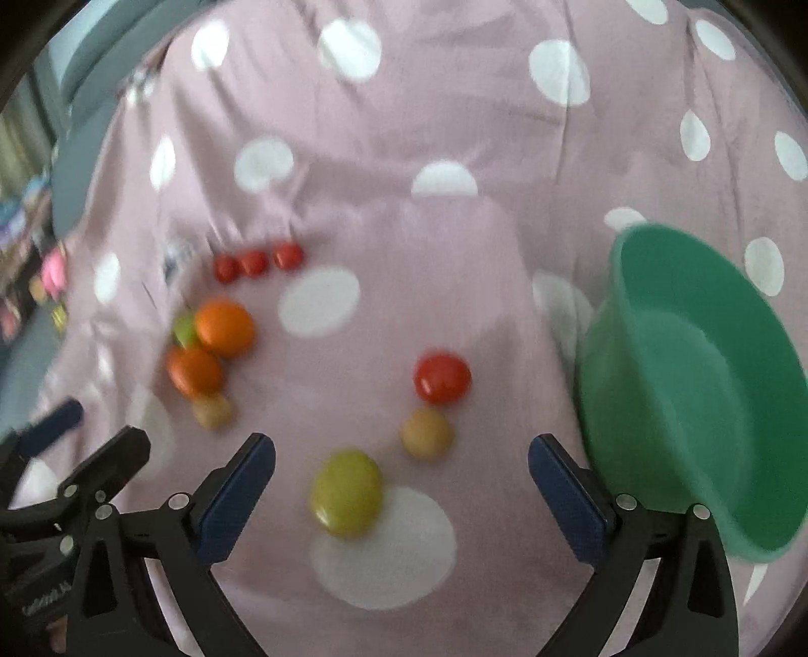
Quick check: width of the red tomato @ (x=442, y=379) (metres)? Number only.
0.031
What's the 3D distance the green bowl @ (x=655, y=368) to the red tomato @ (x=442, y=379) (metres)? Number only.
0.159
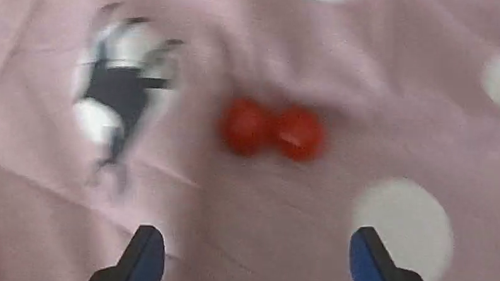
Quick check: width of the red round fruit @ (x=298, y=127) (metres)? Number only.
0.027
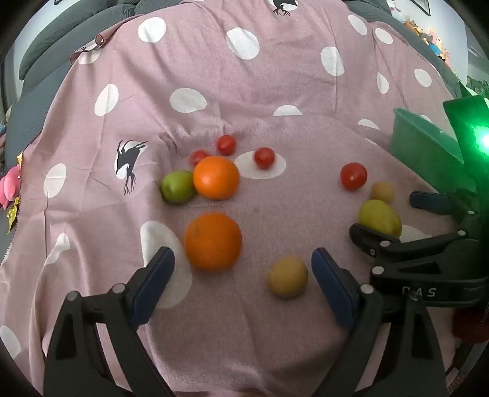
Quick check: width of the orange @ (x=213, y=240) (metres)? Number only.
0.039
